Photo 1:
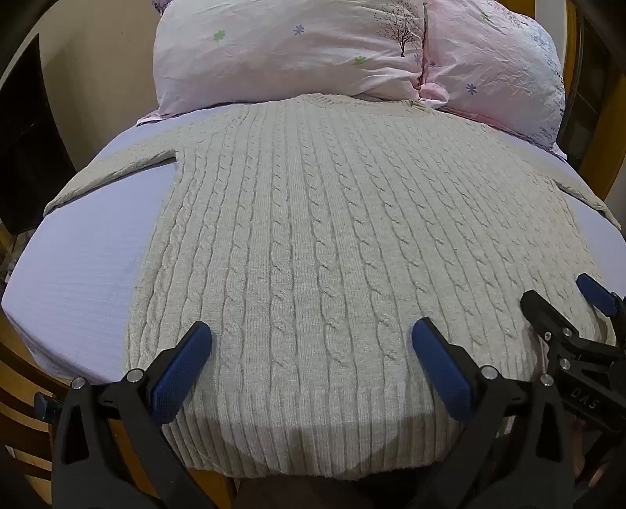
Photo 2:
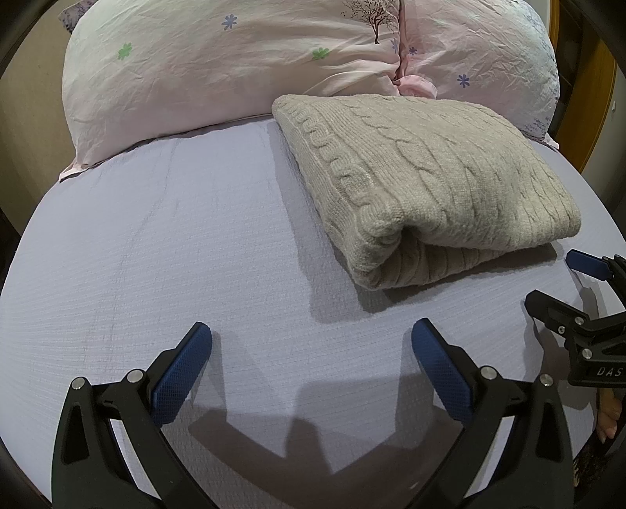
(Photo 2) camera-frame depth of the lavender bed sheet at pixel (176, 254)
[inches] Approx. 6 inches
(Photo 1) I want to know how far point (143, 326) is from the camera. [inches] Approx. 4 inches
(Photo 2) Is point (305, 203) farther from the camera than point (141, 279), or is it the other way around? Point (305, 203)
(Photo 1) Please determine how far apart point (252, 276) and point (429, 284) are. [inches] Approx. 4 inches
